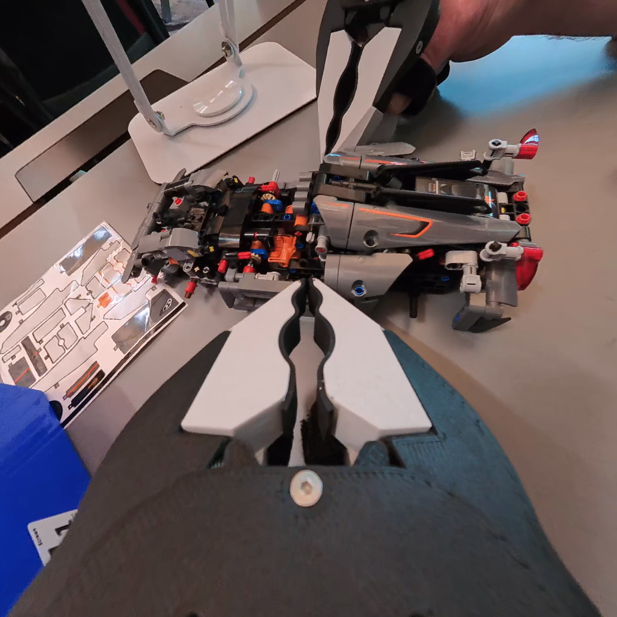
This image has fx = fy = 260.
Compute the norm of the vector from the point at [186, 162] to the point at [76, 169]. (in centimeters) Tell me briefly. Close to 16.9 centimetres.
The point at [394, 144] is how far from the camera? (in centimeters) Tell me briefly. Roughly 17.1 centimetres.
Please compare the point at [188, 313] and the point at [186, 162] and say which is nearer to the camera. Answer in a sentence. The nearer one is the point at [188, 313].
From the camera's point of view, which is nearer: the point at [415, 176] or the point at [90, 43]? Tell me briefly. Going with the point at [415, 176].
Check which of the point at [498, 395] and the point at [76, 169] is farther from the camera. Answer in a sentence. The point at [76, 169] sits farther back.
